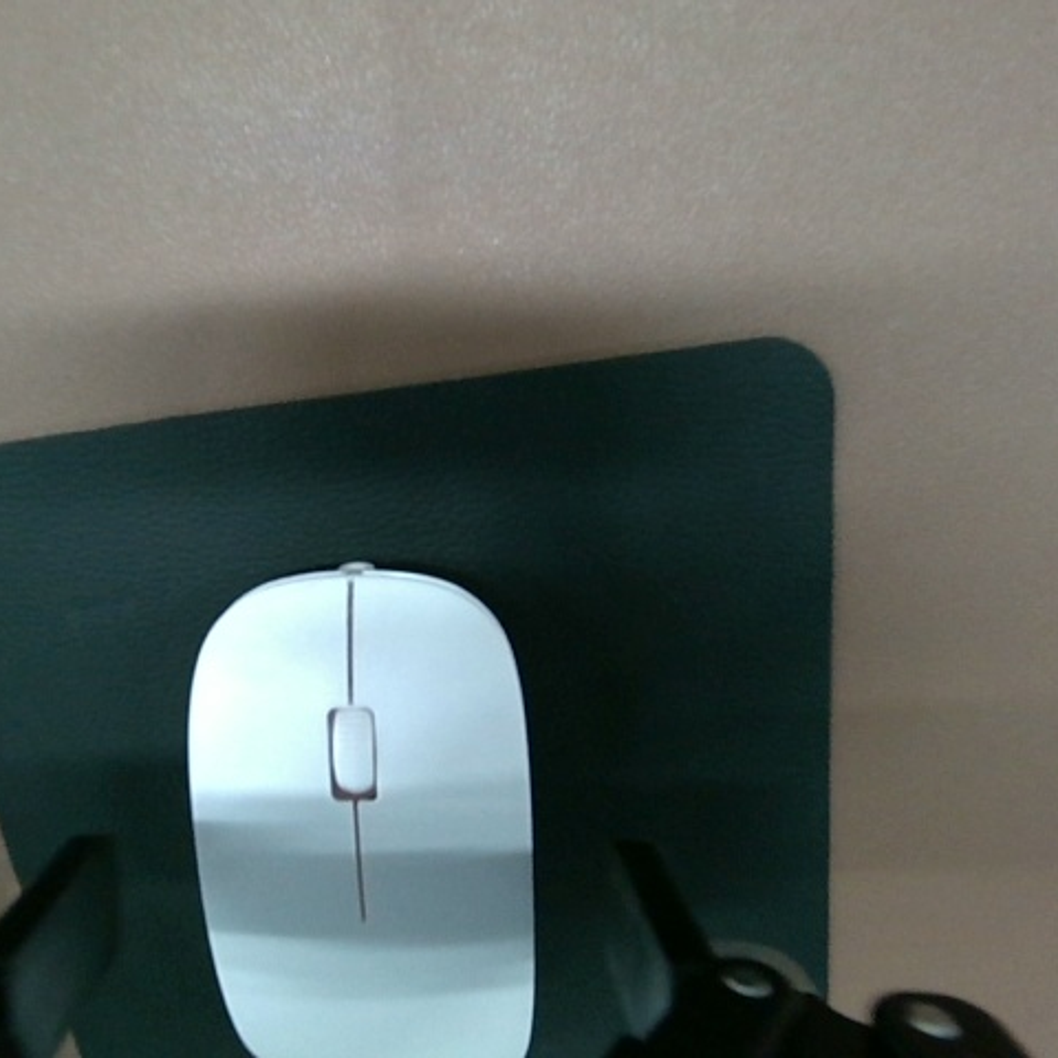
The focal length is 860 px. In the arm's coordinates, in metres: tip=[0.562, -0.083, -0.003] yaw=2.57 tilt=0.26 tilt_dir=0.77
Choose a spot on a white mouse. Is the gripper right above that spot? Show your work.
White mouse: at (360, 805)
Spot straight below the gripper: (363, 861)
Gap right in the image ≈ 0.001 m
Gap up in the image ≈ 0.020 m
Image right, in the arm's axes = (cos(yaw), sin(yaw)) = (cos(2.57), sin(2.57)) = (-0.841, 0.541)
Image up, in the arm's axes = (-sin(yaw), cos(yaw)) = (-0.541, -0.841)
Move = gap right * image right + gap up * image up = 0.001 * (-0.841, 0.541) + 0.020 * (-0.541, -0.841) = (-0.012, -0.016) m
Target = tip + move = (0.562, -0.083) + (-0.012, -0.016) = (0.550, -0.099) m
Length of the move = sqrt((-0.012)^2 + (-0.016)^2) = 0.02000 m
Lined up (within 0.02 m)? 0.02000 >= 0.02, so no
